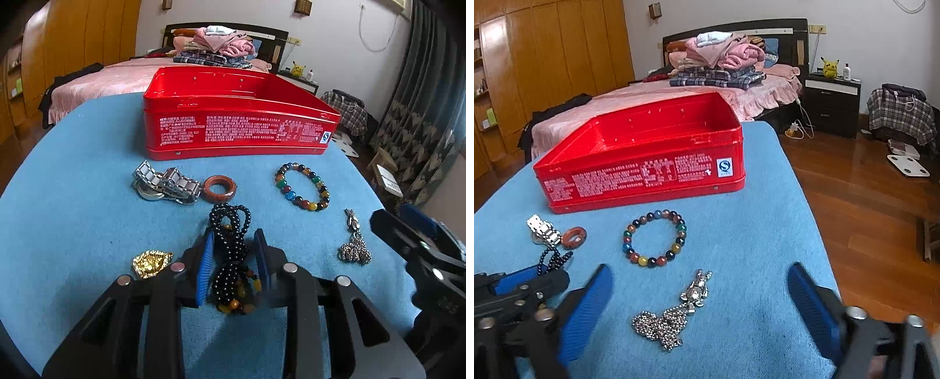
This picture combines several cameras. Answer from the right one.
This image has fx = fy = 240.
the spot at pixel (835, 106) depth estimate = 64 in
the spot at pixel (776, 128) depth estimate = 66 in
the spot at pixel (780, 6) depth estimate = 68 in
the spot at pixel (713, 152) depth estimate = 9 in
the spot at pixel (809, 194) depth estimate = 43 in
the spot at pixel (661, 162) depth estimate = 9 in
